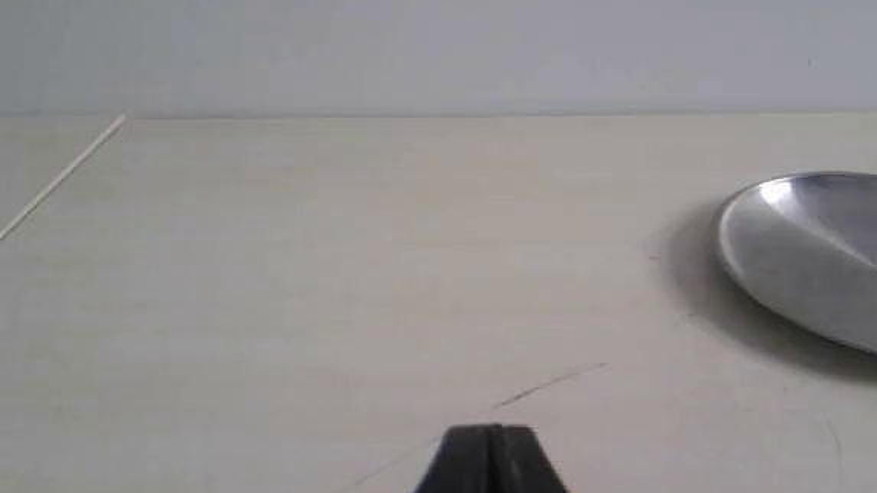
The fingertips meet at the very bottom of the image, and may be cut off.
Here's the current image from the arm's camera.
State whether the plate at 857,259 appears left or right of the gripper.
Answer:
right
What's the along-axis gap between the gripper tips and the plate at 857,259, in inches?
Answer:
13.7
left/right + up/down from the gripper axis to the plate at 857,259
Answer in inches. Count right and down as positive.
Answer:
9.0, 3.2
